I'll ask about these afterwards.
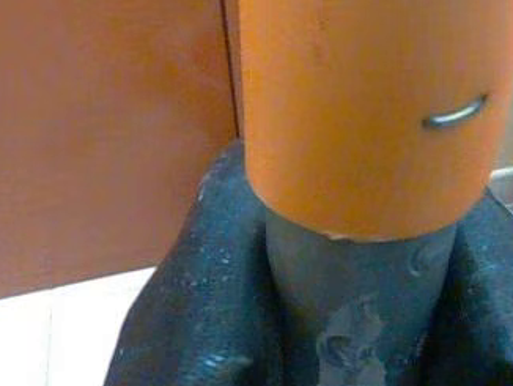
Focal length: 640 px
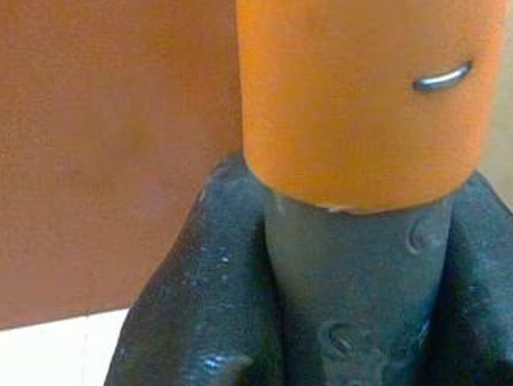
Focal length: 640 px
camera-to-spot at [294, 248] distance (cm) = 6.6
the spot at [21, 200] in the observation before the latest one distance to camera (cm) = 92.3
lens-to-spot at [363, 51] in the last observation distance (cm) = 5.3
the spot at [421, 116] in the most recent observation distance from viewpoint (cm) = 5.6
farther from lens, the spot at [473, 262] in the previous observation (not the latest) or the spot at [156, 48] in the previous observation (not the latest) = spot at [156, 48] in the previous observation (not the latest)
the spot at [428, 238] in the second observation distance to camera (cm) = 6.4
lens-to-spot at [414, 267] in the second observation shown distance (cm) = 6.5
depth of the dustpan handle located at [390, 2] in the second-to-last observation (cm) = 5.5
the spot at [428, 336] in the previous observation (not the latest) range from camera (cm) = 7.4
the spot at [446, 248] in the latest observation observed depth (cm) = 7.1
